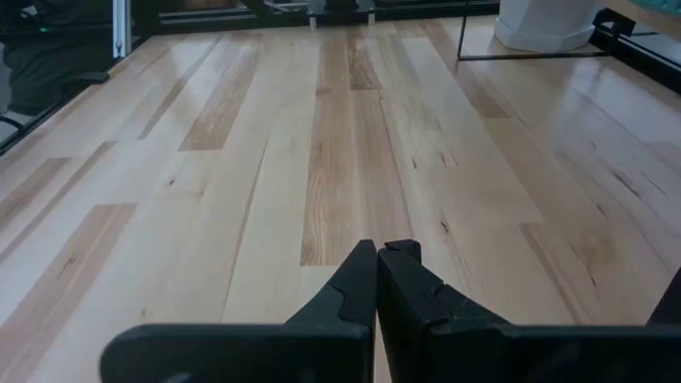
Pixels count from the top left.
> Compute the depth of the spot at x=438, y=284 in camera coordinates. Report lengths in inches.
approximately 2.9 in
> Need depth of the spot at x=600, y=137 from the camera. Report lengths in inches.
approximately 12.8 in
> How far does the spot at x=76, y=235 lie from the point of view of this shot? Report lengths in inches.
approximately 10.3 in
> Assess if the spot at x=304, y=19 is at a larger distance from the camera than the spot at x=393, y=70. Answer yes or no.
yes
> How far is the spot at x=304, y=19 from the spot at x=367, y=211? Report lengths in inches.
approximately 20.7 in
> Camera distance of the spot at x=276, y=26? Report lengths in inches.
approximately 25.8 in
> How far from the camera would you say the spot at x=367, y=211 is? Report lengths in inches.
approximately 10.5 in
